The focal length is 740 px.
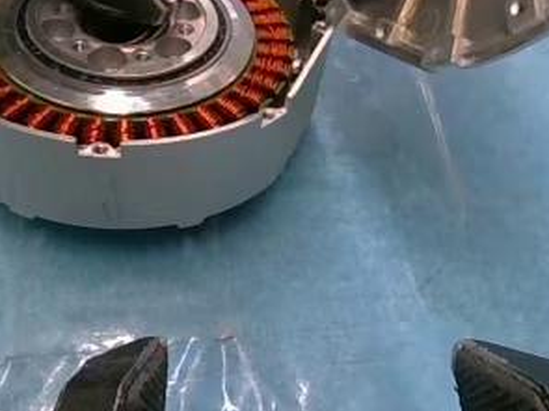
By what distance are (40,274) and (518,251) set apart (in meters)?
0.111

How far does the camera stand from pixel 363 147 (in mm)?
193

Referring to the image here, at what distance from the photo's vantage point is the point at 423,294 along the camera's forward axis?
6.50 inches

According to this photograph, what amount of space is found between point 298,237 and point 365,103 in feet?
0.171

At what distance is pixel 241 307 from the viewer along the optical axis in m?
0.156

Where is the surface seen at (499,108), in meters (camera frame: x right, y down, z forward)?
(0.062, -0.026, 0.212)

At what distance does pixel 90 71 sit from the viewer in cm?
15.5

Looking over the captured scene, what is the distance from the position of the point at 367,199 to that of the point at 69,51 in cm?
7.7

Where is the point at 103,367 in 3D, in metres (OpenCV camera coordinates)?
(-0.020, 0.019, 0.085)

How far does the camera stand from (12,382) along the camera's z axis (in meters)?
0.137

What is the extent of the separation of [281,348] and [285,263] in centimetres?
2.2

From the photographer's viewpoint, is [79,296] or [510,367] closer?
[510,367]

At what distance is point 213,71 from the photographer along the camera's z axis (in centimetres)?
16.2

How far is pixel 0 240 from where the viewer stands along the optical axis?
0.522 feet

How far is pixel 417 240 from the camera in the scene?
175 mm

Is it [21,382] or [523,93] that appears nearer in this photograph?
[21,382]

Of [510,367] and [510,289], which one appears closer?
[510,367]

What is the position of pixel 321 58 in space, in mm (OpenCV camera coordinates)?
(10, -31, 164)

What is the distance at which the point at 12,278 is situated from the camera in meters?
0.153

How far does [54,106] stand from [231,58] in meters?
0.041

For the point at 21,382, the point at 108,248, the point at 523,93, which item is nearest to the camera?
the point at 21,382

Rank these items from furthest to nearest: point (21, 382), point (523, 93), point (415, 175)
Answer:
point (523, 93)
point (415, 175)
point (21, 382)
